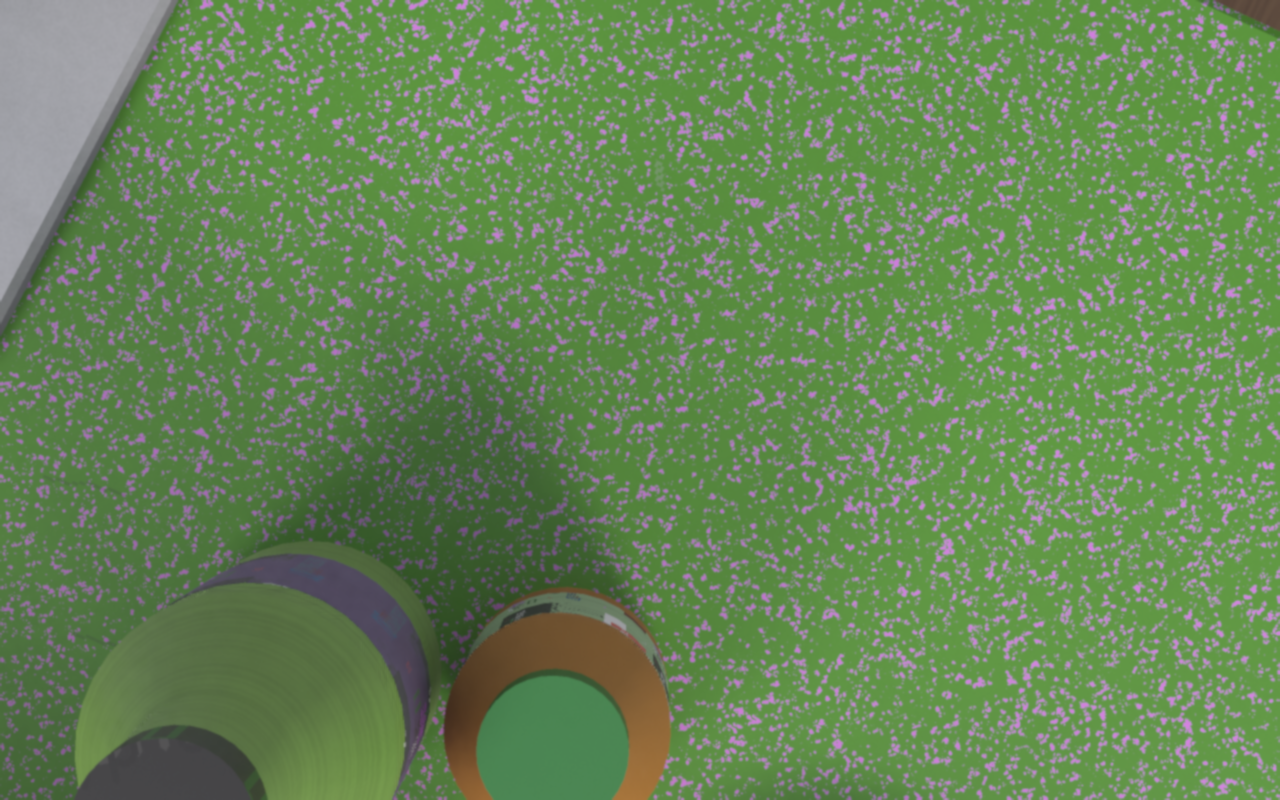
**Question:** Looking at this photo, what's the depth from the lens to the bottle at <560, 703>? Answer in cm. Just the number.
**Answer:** 64.1

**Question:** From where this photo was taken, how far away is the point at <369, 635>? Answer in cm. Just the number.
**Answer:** 63.5

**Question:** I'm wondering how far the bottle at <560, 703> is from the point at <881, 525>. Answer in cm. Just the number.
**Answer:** 13.1

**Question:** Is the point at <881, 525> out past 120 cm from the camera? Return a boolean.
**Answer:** False

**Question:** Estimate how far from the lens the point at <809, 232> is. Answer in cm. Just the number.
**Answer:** 74.5

